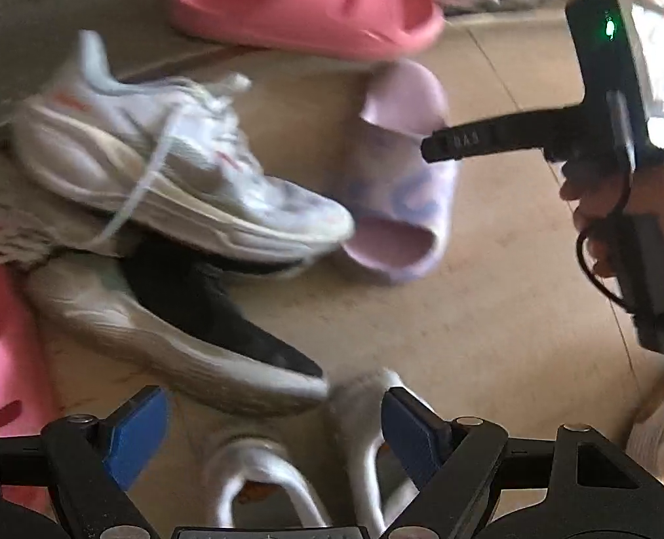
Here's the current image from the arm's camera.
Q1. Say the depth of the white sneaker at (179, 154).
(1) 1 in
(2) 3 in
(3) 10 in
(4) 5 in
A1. 3

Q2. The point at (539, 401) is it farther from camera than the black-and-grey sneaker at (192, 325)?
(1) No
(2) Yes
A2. 2

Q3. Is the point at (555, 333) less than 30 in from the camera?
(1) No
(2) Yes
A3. 2

